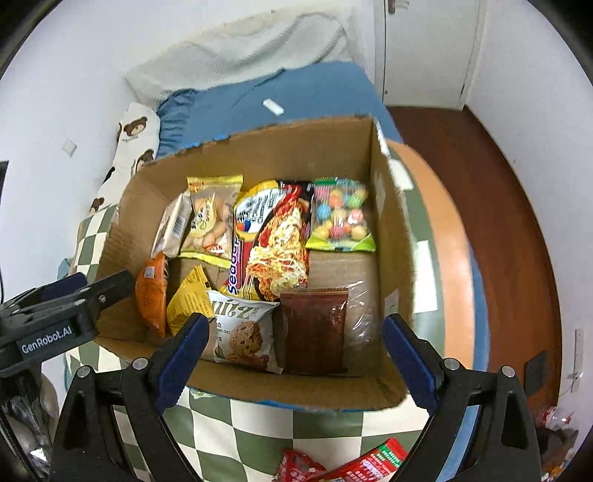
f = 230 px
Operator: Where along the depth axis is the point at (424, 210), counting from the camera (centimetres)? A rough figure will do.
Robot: 23 cm.
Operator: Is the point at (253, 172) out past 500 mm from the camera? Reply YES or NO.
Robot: NO.
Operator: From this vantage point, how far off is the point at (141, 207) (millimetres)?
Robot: 283 mm.
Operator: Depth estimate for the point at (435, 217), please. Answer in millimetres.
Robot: 220 mm.
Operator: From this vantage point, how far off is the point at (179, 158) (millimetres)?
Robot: 250 mm.
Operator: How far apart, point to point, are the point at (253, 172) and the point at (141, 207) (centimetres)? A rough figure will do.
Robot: 18 cm.
